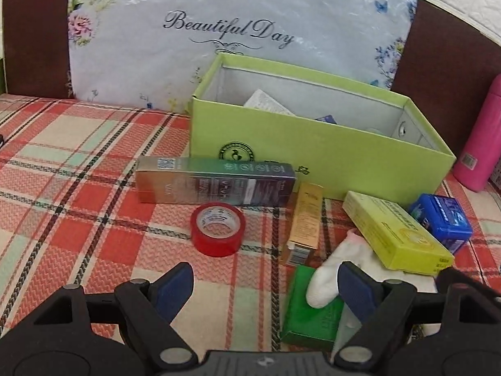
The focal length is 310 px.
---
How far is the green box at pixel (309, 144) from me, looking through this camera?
Around 11.1 inches.

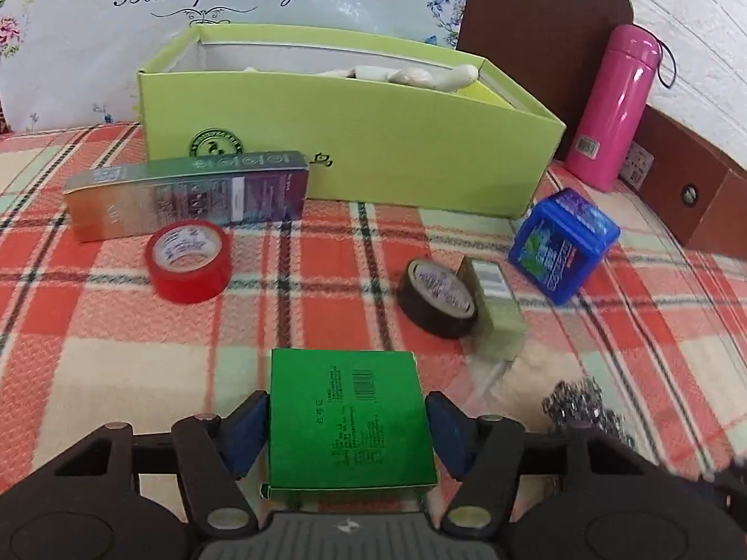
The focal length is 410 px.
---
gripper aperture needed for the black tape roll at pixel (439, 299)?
Around 1.8 inches.

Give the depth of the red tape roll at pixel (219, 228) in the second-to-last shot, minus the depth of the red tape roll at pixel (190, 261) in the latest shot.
2.1 inches.

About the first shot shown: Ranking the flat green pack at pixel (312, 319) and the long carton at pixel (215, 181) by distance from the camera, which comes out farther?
The long carton.

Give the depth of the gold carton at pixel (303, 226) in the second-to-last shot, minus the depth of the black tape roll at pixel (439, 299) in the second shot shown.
1.7 inches.

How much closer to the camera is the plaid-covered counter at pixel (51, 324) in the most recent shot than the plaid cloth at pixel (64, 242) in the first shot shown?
1.8 inches.

